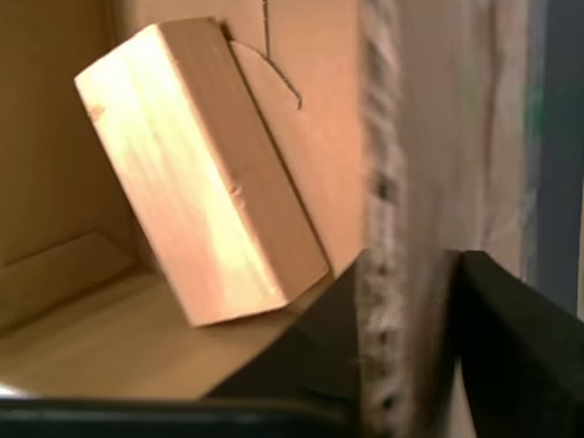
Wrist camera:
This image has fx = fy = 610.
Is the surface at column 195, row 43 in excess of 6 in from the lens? yes
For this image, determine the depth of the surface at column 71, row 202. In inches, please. 10.8 in
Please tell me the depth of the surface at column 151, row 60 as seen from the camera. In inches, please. 8.4 in
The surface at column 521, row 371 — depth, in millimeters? 70 mm
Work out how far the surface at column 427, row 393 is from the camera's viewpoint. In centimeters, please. 8.2 cm
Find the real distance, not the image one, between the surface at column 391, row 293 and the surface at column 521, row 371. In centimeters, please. 1.8 cm
